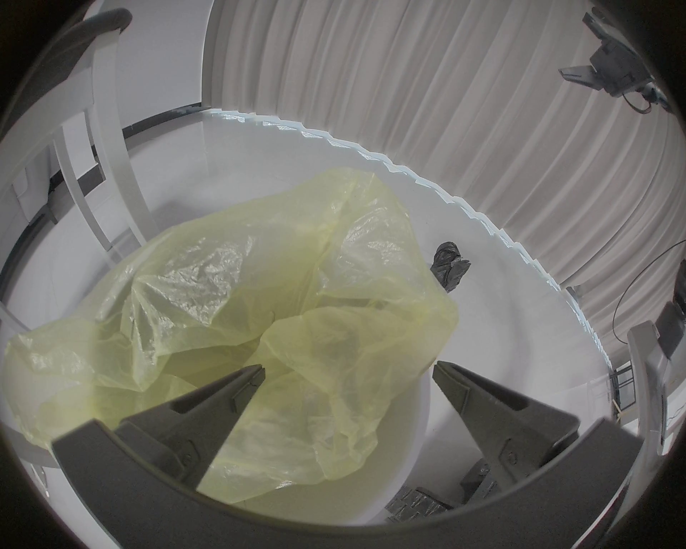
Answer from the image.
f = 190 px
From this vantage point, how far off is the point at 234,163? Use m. ~0.623 meters.
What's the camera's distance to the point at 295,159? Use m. ~0.747 meters.
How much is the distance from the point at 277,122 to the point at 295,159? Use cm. ~69.9 centimeters.
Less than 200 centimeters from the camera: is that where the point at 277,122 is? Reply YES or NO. YES.
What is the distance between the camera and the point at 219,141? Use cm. ~72.3 centimeters.
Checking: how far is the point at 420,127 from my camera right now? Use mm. ~811 millimeters.
